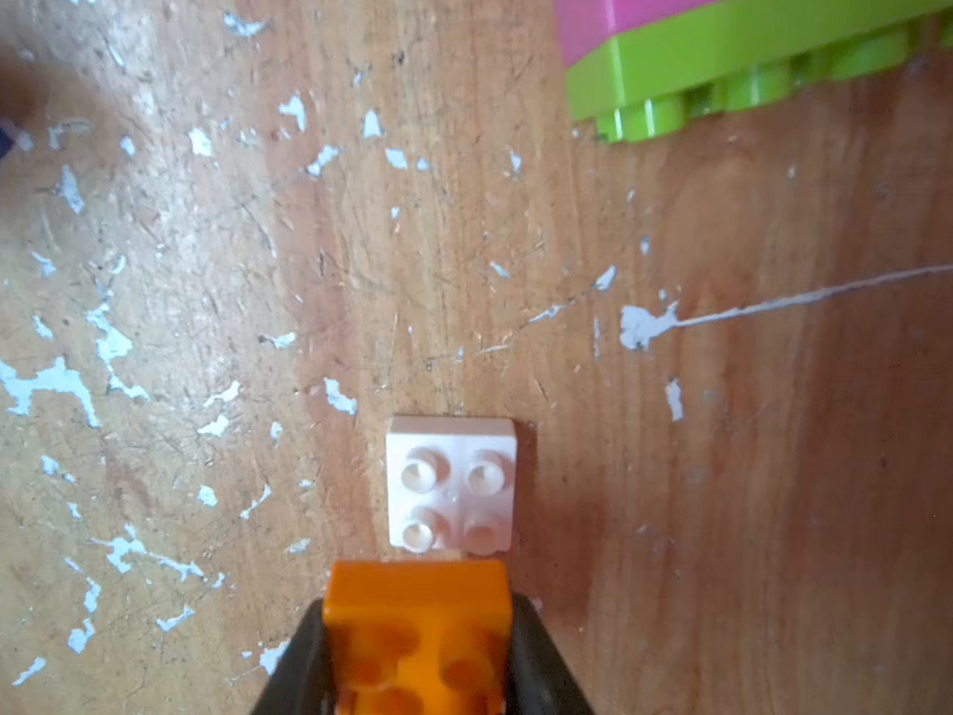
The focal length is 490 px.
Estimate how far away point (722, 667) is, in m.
0.149
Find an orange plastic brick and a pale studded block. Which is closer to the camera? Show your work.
Orange plastic brick: pixel (416, 621), depth ≈ 8.1 cm
Pale studded block: pixel (450, 457), depth ≈ 12.0 cm
Compare the depths: 8.1 < 12.0
Answer: orange plastic brick
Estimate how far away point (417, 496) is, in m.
0.122
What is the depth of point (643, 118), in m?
0.081
